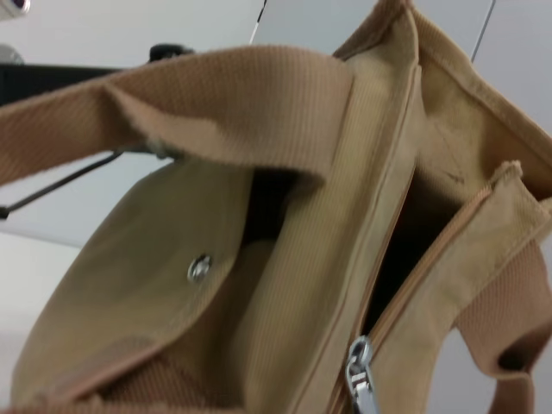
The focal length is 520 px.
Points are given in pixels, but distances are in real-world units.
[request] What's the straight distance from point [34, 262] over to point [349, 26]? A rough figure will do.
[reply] Straight line: 54 centimeters.
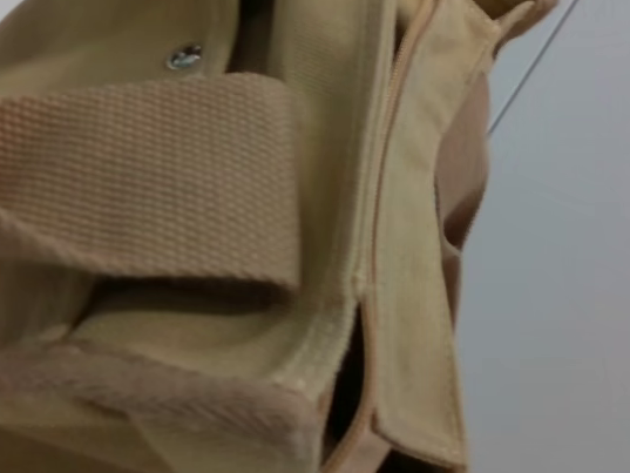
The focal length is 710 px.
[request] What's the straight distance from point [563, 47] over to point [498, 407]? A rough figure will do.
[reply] Straight line: 28 centimeters.
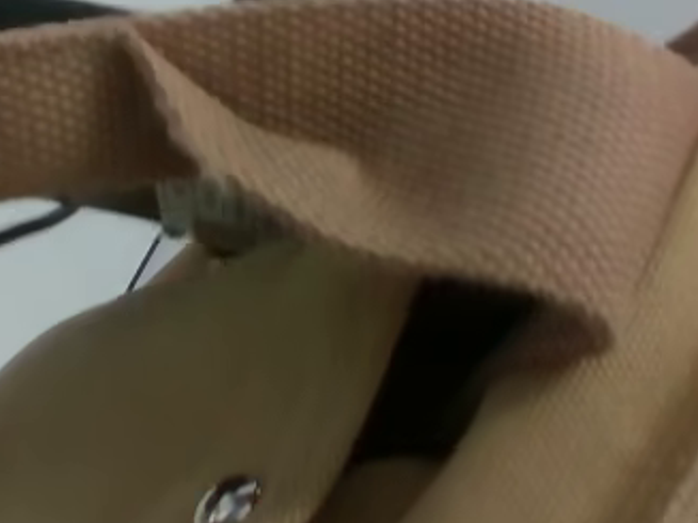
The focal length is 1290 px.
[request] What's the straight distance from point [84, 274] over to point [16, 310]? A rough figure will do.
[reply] Straight line: 5 centimeters.
